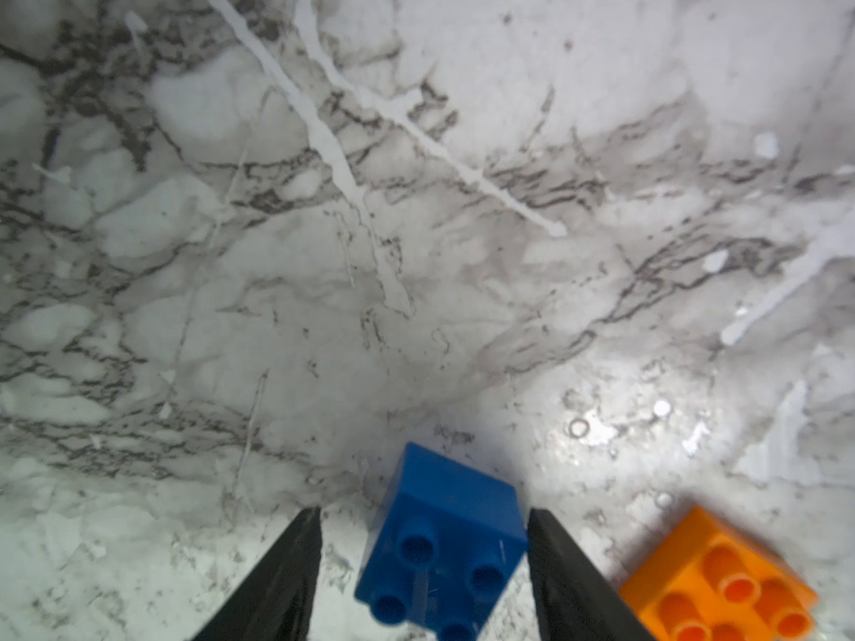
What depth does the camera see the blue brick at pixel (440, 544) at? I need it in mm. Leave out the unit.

74

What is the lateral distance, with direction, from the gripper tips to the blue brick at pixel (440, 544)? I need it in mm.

right by 4

